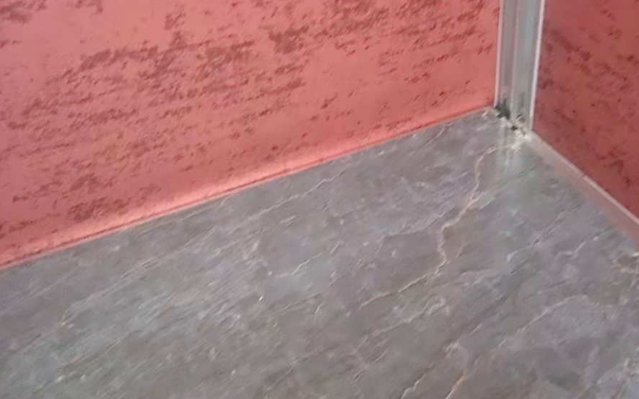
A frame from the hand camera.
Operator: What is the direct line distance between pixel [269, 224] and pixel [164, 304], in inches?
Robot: approximately 4.3 inches
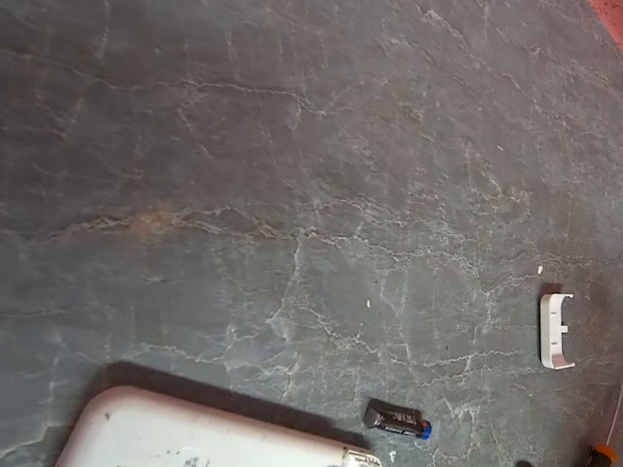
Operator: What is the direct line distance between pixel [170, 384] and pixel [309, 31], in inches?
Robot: approximately 6.6 inches
